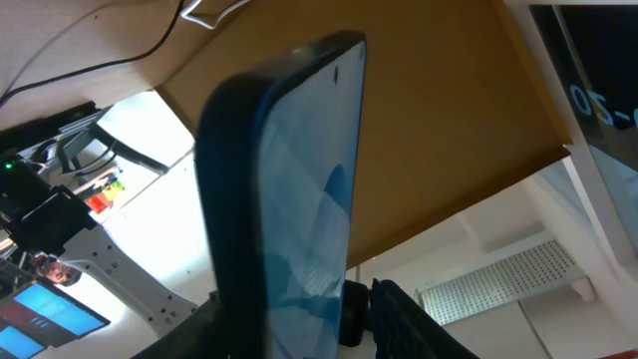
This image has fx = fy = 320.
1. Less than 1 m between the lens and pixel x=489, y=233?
no
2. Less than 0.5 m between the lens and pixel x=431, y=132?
no
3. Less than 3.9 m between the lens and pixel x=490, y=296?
yes
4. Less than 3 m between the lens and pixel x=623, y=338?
yes
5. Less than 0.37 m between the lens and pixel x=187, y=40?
no
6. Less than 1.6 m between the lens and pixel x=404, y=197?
yes
